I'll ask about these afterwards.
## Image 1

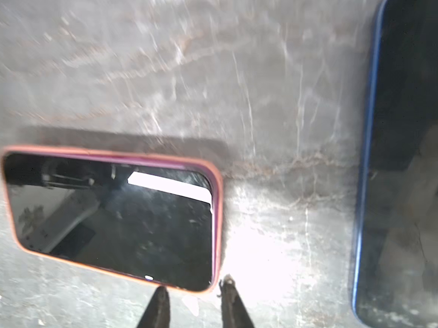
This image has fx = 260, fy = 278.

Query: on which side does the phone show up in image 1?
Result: Left.
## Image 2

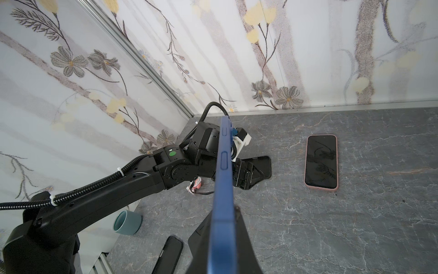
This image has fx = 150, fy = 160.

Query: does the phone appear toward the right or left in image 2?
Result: Right.
